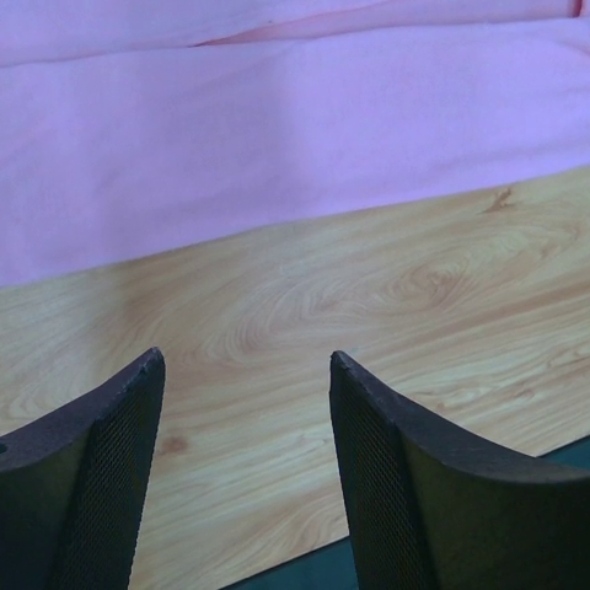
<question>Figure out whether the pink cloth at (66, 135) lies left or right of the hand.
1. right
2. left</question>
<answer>2</answer>
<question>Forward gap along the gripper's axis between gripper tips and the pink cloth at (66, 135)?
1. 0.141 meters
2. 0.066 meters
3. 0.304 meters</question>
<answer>1</answer>
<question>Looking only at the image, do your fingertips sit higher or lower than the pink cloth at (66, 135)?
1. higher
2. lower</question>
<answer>2</answer>
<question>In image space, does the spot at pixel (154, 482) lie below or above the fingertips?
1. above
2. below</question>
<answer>2</answer>
